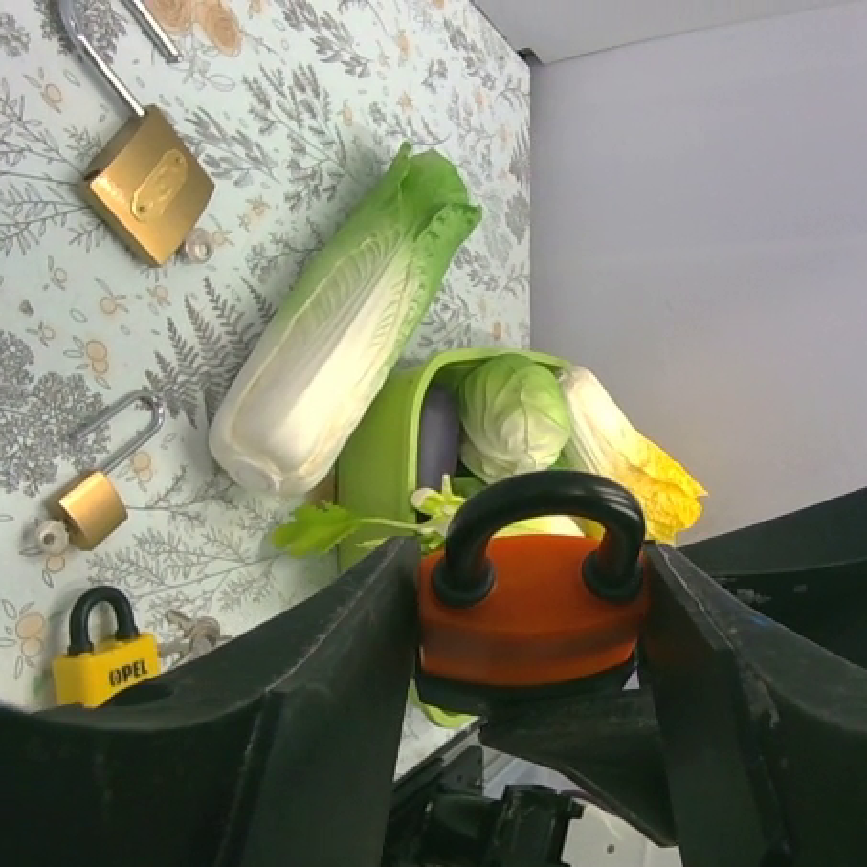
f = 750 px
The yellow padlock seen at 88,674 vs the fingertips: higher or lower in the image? lower
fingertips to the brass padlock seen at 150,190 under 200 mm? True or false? false
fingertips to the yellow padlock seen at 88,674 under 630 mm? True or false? true
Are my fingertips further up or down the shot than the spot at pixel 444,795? up
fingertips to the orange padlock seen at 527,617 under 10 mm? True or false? false
